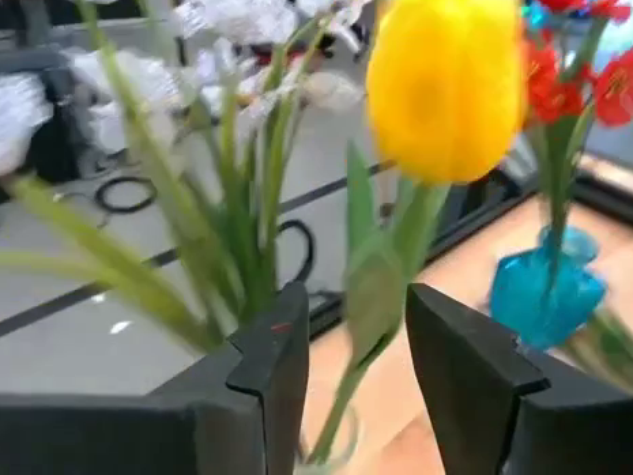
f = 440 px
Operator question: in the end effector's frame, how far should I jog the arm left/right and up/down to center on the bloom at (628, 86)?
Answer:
Right: 14.4 cm, up: 5.1 cm.
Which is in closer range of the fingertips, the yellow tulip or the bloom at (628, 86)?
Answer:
The yellow tulip.
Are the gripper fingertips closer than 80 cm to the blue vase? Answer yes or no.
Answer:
Yes.
